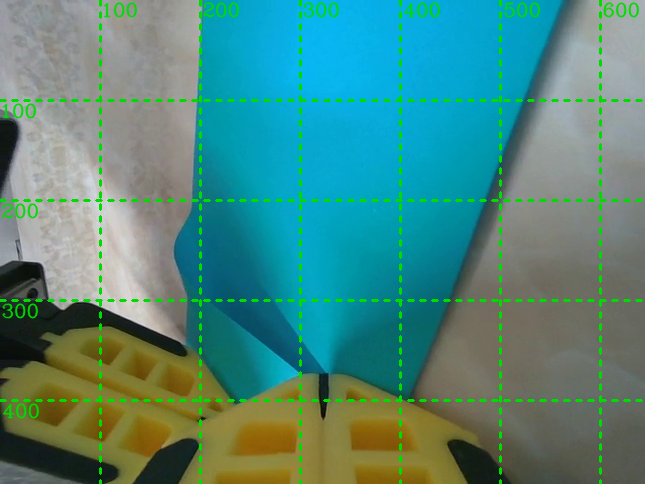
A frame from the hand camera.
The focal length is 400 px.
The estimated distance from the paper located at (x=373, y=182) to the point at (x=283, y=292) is 44 millimetres.
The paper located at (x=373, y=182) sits 80 millimetres from the camera.
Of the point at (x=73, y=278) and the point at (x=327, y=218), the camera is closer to the point at (x=327, y=218).
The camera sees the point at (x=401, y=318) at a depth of 80 millimetres.
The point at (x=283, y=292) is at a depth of 108 millimetres.
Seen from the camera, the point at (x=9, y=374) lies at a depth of 95 millimetres.
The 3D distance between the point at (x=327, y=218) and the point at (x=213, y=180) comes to 52 millimetres.
